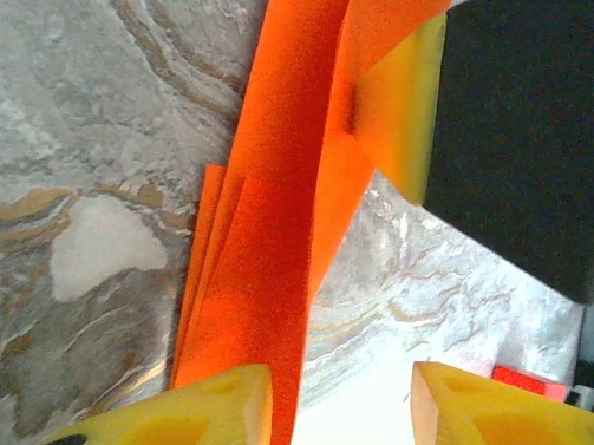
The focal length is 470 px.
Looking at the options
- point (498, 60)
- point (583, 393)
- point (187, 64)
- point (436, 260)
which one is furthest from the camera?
point (583, 393)

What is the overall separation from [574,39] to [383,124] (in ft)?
0.137

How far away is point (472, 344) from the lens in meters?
0.233

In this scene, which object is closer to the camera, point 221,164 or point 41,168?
point 41,168

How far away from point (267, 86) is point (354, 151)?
0.105ft

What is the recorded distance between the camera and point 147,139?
9.0 centimetres

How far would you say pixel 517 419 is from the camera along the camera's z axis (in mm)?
68

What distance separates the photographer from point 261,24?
0.341 feet

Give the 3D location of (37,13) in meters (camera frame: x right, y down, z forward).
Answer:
(-0.040, -0.032, 0.073)

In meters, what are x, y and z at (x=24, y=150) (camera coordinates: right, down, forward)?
(-0.043, -0.011, 0.075)

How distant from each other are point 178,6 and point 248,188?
0.040 meters

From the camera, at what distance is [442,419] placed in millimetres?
66

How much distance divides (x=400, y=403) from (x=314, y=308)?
79mm

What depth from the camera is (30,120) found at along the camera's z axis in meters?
0.075

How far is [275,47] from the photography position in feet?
0.344

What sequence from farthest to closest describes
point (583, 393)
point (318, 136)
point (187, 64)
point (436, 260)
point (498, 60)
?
point (583, 393) → point (436, 260) → point (318, 136) → point (187, 64) → point (498, 60)

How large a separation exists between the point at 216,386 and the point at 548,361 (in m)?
0.374

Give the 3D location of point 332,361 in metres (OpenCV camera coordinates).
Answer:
(0.011, 0.044, 0.145)

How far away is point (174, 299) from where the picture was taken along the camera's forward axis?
0.100m

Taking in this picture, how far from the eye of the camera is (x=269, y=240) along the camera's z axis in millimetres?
112

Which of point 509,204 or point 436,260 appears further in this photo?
point 436,260

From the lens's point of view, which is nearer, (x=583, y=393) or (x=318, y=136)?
(x=318, y=136)

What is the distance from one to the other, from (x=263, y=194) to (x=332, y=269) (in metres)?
0.039
